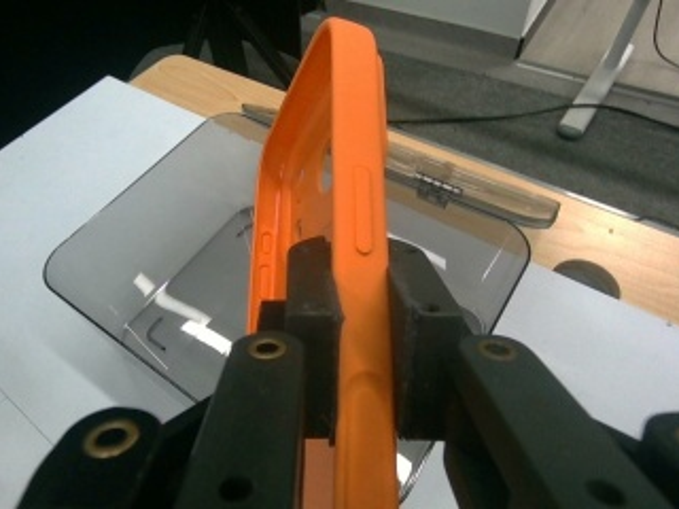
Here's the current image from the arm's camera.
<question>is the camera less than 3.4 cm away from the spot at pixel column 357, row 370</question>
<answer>No.</answer>
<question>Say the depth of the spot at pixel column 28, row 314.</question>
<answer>35 cm.</answer>
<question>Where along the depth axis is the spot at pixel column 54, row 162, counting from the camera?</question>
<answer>45 cm.</answer>
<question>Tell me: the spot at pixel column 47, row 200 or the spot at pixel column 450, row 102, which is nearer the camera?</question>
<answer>The spot at pixel column 47, row 200.</answer>
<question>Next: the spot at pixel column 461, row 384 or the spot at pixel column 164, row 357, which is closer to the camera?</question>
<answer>The spot at pixel column 461, row 384.</answer>
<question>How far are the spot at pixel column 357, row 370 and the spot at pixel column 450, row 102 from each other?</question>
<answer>160 cm.</answer>
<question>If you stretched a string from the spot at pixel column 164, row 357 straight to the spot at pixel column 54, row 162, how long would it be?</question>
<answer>27 cm.</answer>
